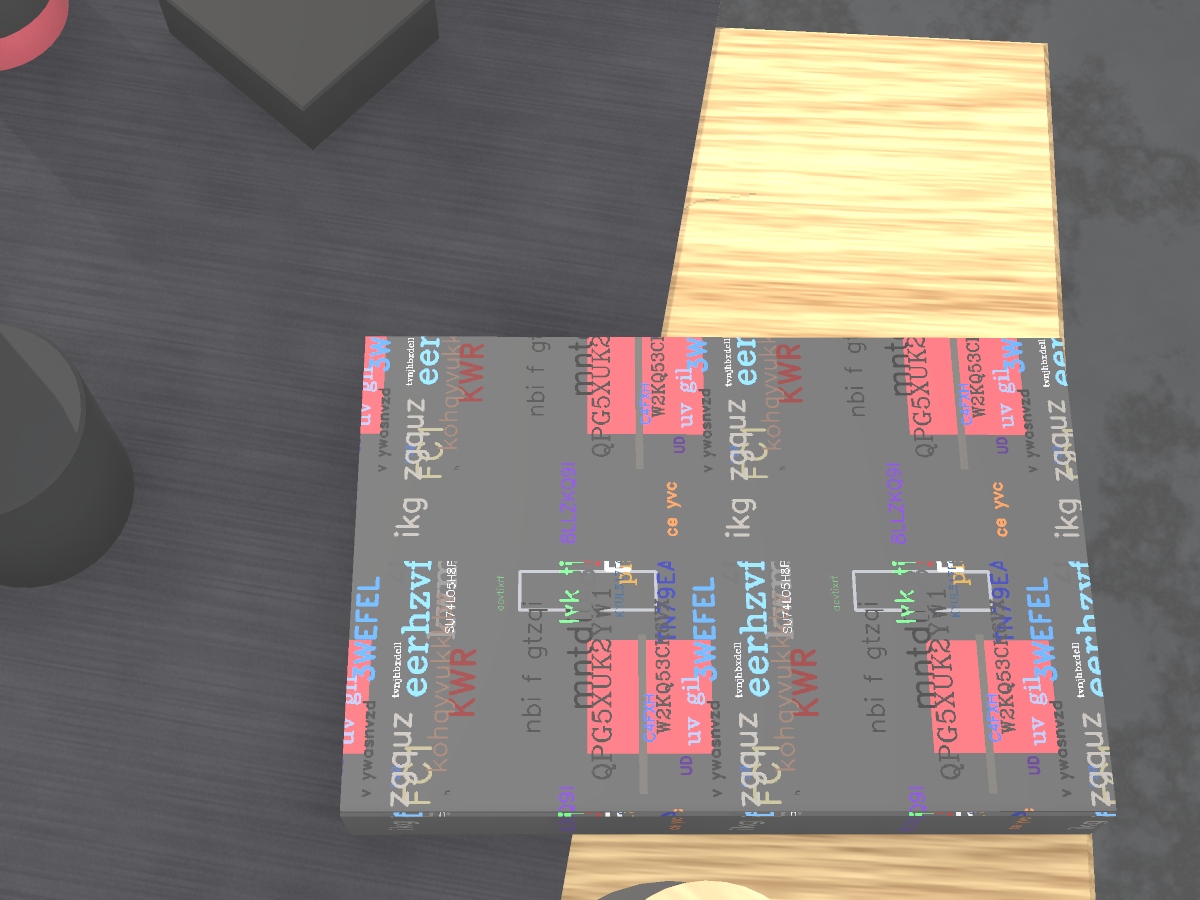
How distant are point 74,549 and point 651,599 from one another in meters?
0.155

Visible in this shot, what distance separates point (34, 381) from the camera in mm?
452

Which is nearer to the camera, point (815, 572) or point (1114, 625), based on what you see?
point (815, 572)

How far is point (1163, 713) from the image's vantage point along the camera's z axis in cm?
122.3

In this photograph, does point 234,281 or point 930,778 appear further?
point 234,281

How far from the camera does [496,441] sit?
0.478m

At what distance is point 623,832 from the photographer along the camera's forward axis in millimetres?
460

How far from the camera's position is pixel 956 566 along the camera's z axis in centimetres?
46.6

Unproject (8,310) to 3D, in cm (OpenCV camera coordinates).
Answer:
(-17.4, -4.1, 52.1)

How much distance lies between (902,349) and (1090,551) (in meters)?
0.829

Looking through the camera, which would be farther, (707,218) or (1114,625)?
(1114,625)

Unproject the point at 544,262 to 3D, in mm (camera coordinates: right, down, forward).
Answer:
(-17, -56, 529)

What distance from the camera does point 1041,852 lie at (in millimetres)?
463

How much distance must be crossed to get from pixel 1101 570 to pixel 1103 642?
5.3 centimetres

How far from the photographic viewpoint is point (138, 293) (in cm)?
52.3

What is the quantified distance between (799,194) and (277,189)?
15.9 centimetres

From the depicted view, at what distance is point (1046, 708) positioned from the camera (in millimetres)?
451

